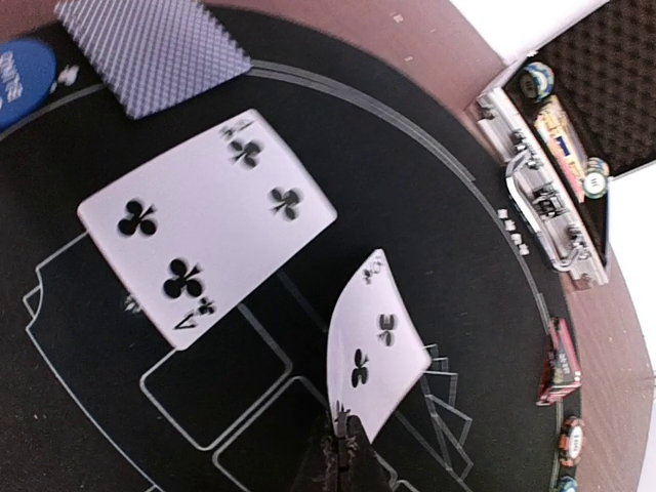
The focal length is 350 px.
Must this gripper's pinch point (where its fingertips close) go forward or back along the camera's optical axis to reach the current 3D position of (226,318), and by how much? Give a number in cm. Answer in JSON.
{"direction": "forward", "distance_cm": 2.3}

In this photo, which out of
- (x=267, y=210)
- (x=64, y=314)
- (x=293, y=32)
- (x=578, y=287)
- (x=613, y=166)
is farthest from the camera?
(x=613, y=166)

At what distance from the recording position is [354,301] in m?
0.133

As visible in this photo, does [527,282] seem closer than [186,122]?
No

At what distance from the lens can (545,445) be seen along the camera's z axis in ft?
0.616

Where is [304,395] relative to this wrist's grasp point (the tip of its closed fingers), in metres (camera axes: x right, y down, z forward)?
(-0.012, 0.002, 0.028)

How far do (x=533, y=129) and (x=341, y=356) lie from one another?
0.229m

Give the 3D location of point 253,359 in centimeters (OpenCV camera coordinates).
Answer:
(-2.8, 4.1, 11.5)

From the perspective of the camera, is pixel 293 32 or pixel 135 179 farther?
pixel 293 32

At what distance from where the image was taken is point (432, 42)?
10.44 inches

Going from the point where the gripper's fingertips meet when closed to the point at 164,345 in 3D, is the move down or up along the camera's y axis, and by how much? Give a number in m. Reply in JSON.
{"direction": "up", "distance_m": 0.021}

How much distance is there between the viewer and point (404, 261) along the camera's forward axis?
164 mm

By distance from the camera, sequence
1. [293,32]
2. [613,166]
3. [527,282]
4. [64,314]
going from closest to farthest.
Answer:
[64,314] < [293,32] < [527,282] < [613,166]

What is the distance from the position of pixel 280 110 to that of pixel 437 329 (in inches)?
5.09

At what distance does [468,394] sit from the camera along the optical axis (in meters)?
0.162

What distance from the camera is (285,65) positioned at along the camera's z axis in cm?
16.4

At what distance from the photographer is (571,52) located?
1.006ft

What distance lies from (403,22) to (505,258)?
21.0cm

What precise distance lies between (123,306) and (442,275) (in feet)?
0.483

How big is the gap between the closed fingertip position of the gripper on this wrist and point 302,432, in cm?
3.0

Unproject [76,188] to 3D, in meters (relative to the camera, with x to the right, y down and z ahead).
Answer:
(-0.090, -0.019, 0.098)

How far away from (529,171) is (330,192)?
0.186 meters

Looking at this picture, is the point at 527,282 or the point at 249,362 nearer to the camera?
the point at 249,362

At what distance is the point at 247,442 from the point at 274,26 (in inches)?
7.97

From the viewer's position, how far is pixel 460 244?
0.625ft

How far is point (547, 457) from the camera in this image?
0.186 meters

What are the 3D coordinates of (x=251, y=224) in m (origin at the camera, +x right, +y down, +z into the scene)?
(-0.031, -0.007, 0.130)
